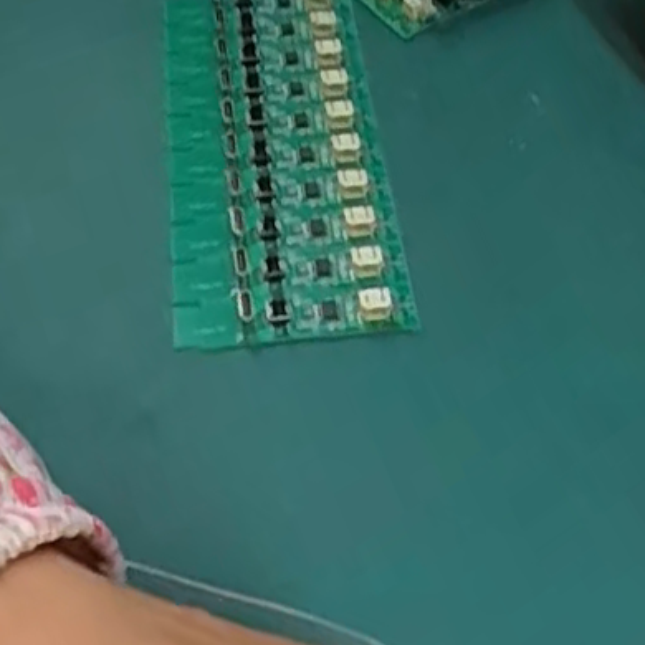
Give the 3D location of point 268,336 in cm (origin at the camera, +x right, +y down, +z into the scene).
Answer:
(-1.4, 0.4, 26.1)

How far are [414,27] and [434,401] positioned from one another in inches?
5.59

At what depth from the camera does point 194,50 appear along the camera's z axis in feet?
1.035

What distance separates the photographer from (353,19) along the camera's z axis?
1.091 ft

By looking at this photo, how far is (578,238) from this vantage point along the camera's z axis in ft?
0.938

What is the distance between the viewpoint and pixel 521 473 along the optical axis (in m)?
0.243

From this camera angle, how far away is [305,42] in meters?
0.323

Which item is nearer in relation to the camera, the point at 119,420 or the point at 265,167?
the point at 119,420

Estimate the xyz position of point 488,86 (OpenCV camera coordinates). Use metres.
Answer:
(0.053, -0.076, 0.317)

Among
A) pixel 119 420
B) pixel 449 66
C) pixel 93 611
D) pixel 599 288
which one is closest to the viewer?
pixel 93 611

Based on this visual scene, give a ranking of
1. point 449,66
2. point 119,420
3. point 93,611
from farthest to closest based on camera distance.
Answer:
point 449,66, point 119,420, point 93,611

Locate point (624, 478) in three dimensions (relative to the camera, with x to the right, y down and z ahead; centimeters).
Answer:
(7.4, 3.8, 24.5)

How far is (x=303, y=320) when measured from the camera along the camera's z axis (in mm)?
264

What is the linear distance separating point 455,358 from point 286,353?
0.044m

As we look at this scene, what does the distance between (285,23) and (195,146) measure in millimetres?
63

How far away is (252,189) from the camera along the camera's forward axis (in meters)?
0.283

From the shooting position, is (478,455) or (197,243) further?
(197,243)

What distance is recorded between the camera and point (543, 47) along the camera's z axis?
0.330m

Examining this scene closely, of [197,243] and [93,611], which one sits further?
[197,243]

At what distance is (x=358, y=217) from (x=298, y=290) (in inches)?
1.10

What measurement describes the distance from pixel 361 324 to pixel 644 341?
0.076 metres

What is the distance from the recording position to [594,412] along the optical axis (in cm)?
25.5

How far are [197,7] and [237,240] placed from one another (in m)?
0.101
